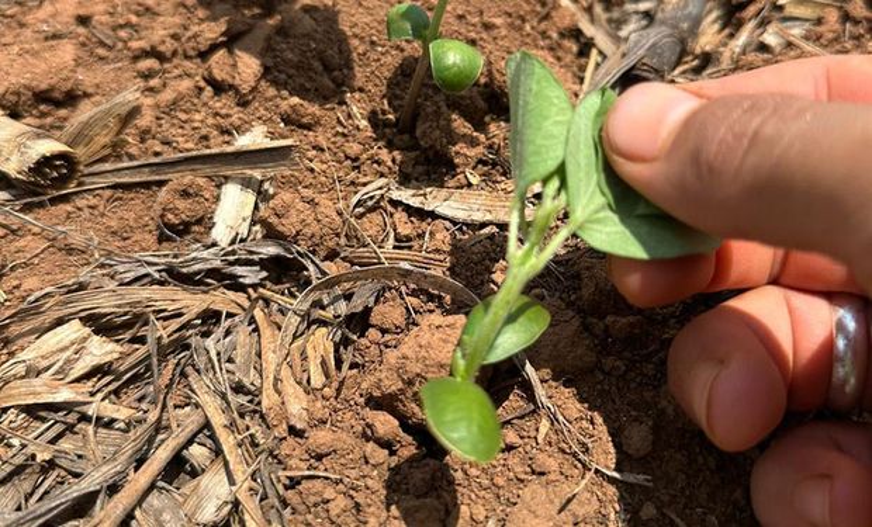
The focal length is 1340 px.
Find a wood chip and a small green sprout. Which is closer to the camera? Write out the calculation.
Wood chip: pixel (457, 204), depth ≈ 27.8 cm
Small green sprout: pixel (530, 249), depth ≈ 22.3 cm
Compare the depths: 22.3 < 27.8
Answer: small green sprout
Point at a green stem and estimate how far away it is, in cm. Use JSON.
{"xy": [516, 271], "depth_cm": 22.2}
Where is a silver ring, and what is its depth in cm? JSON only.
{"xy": [848, 352], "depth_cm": 25.7}
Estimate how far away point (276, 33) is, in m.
0.290
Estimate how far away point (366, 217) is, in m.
0.277
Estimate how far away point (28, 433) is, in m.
0.249
